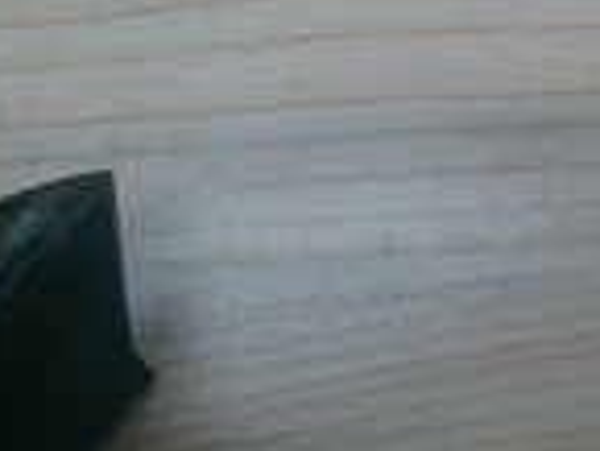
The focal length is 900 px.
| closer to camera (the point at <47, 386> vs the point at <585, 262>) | the point at <47, 386> |
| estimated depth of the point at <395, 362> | 10 cm |
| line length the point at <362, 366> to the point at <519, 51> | 5 cm |
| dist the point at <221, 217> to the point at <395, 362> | 3 cm |
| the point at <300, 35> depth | 12 cm |
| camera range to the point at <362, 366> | 10 cm |
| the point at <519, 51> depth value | 11 cm |
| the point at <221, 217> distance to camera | 11 cm |
